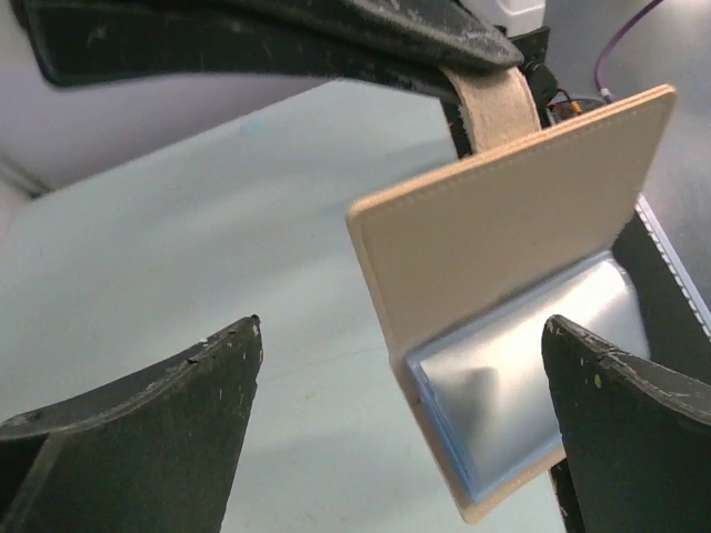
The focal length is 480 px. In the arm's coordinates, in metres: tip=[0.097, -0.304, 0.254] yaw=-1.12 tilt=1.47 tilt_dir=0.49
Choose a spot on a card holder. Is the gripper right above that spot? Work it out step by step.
Card holder: pixel (469, 235)
Where the gripper would land: (429, 365)
Error right in the image ≈ 0.027 m
Error up in the image ≈ 0.020 m
Image right, in the arm's axes = (cos(yaw), sin(yaw)) = (cos(-1.12), sin(-1.12)) = (0.436, -0.900)
Image up, in the arm's axes = (-sin(yaw), cos(yaw)) = (0.900, 0.436)
Move = error right × image right + error up × image up = 0.027 × (0.436, -0.900) + 0.020 × (0.900, 0.436) = (0.030, -0.016) m
Goal = tip + move = (0.097, -0.304) + (0.030, -0.016) = (0.127, -0.320) m
Distance to move = √(0.030² + (-0.016)²) = 0.034 m
Lined up (within 0.02 m)? 0.034 ≥ 0.02, so no
